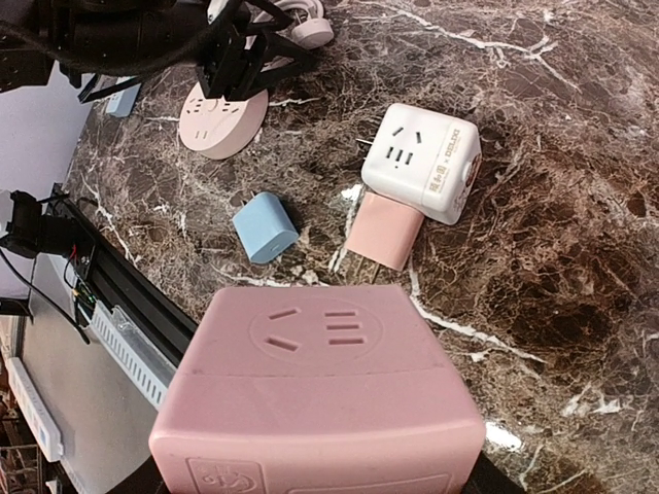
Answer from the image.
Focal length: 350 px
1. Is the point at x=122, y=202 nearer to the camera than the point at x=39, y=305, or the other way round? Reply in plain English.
From the camera's viewpoint, the closer of the point at x=39, y=305 and the point at x=122, y=202 is the point at x=122, y=202.
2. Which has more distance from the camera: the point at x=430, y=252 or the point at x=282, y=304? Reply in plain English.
Comparing the point at x=282, y=304 with the point at x=430, y=252, the object at greater depth is the point at x=430, y=252.
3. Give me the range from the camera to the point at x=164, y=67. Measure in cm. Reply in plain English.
The point at x=164, y=67 is at a depth of 21.8cm.
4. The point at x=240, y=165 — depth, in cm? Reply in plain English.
The distance from the camera to the point at x=240, y=165 is 33.1cm.
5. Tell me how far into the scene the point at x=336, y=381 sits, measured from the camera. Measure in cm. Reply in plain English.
The z-distance from the camera to the point at x=336, y=381 is 6.2cm.
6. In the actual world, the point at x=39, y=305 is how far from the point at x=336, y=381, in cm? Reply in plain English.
The actual distance between the point at x=39, y=305 and the point at x=336, y=381 is close to 78.2cm.
